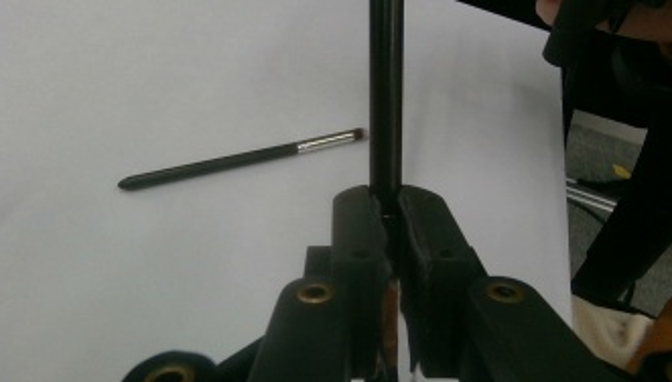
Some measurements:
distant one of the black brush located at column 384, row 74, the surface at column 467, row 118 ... The surface at column 467, row 118
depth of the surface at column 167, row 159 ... 258 mm
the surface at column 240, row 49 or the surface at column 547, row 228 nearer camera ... The surface at column 547, row 228
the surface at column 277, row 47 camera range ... 349 mm
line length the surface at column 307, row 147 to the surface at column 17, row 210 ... 158 mm
